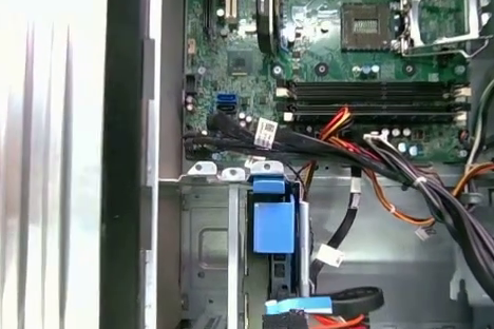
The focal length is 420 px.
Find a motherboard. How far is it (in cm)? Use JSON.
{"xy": [302, 32], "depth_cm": 36.6}
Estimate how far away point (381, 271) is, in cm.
36.8
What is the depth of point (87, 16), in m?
0.392
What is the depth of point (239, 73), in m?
0.365
